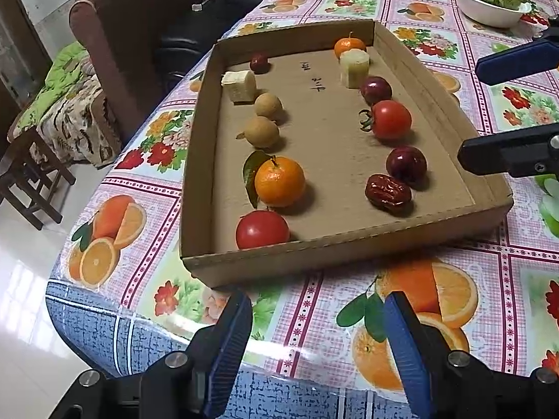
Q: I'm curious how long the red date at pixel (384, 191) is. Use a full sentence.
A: The object referred to as the red date at pixel (384, 191) is roughly 3.2 cm long.
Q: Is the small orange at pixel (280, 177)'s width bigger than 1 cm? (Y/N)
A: Y
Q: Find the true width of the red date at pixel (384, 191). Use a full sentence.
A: A grasp on the red date at pixel (384, 191) requires a jaw opening of about 2.2 cm.
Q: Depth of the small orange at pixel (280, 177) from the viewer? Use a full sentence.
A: From the lens, the small orange at pixel (280, 177) is about 19.7 cm away.
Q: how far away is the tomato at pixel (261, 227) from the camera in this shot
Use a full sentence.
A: Looking through the camera, the tomato at pixel (261, 227) is about 17.7 cm away.
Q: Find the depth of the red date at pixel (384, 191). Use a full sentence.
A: From where the picture was taken, the red date at pixel (384, 191) is about 19.9 cm away.
